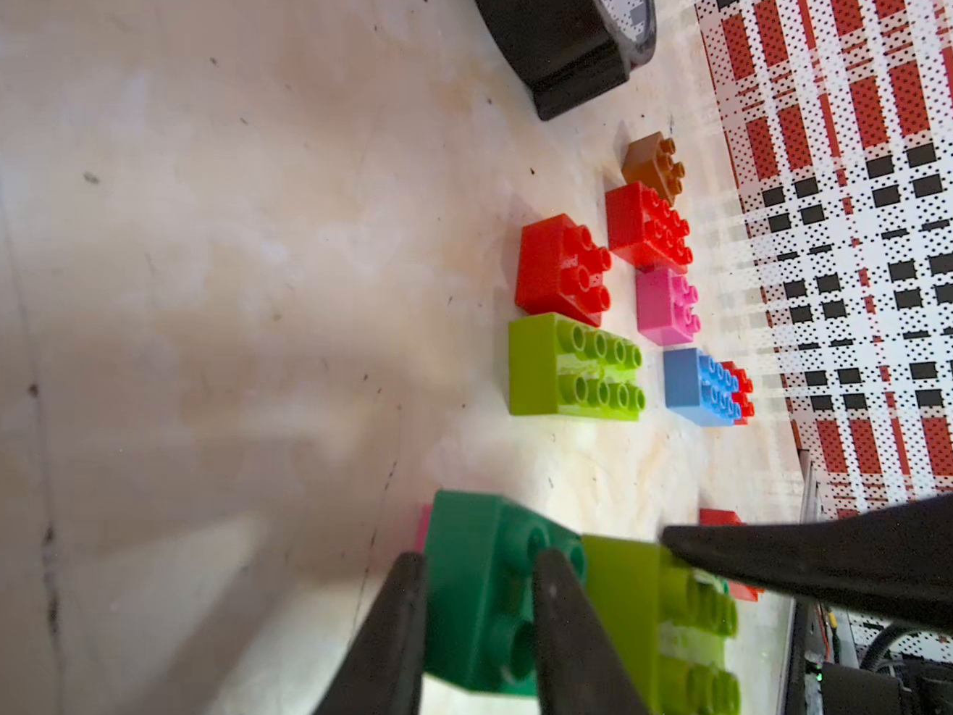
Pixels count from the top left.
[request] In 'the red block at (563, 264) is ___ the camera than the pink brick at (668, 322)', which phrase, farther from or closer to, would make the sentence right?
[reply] closer to
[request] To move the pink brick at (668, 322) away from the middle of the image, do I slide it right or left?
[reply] right
